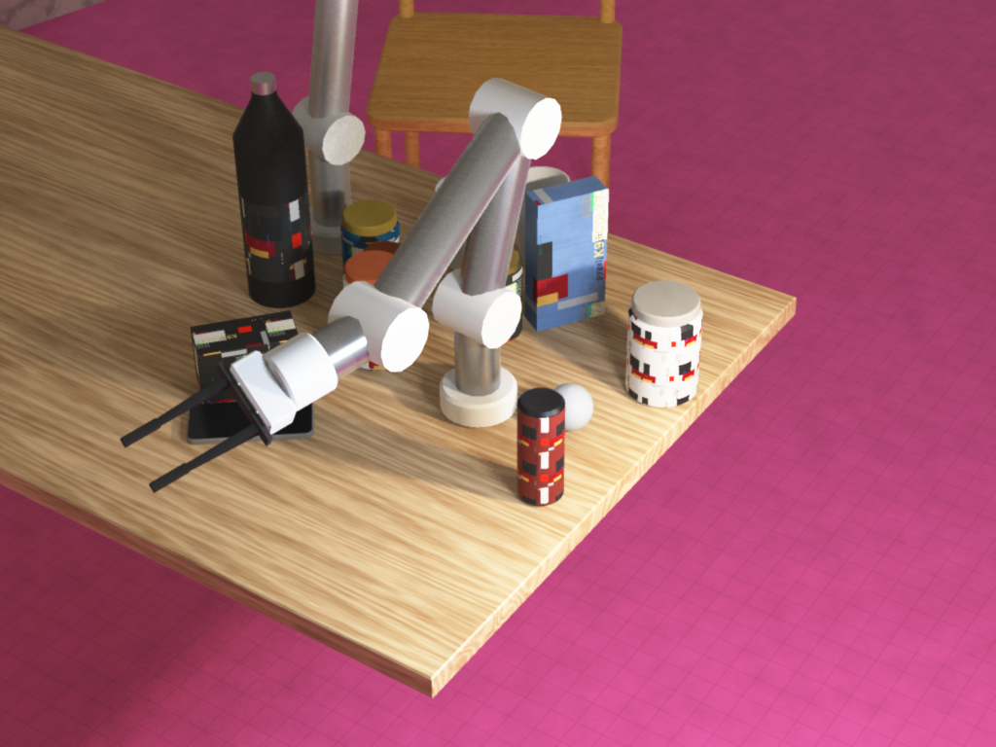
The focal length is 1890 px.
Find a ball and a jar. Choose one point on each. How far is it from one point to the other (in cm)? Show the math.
Ball: at (576, 406), depth ≈ 220.7 cm
Jar: at (663, 344), depth ≈ 221.4 cm
Offset in the image plane ≈ 12.5 cm
Depth offset = 221.4 - 220.7 = 0.7 cm
Straight-line distance = sqrt(offset in the image plane^2 + depth offset^2) = sqrt(12.5^2 + 0.7^2) = 12.5 cm
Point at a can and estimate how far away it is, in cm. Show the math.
Pixel: (541, 446)
Edge pixels: (541, 387), (541, 505)
Size in the image = 505 - 387 = 118 px
Real size ≈ 13.9 cm
Depth = focal length * real size / size in the image = 1890 * 13.9 / 118 = 222.6 cm
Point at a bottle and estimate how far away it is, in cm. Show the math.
Pixel: (273, 199)
Edge pixels: (239, 193), (307, 186)
Size in the image = sqrt((307 - 239)^2 + (193 - 186)^2) = 68 px
Real size ≈ 8.6 cm
Depth = focal length * real size / size in the image = 1890 * 8.6 / 68 = 239.0 cm
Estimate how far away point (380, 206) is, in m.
2.45
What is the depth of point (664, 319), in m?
2.20
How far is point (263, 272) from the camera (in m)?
2.42
